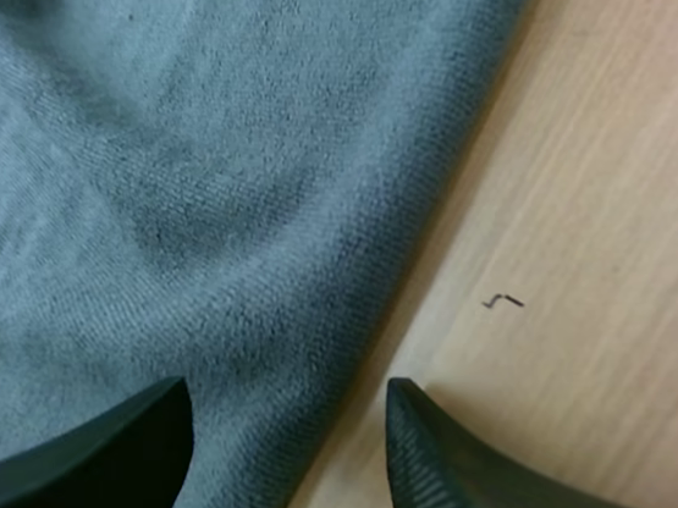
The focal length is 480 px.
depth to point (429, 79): 12.1 cm
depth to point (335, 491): 12.4 cm
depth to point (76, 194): 21.9 cm
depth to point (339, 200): 13.4 cm
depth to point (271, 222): 14.9 cm
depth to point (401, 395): 10.7 cm
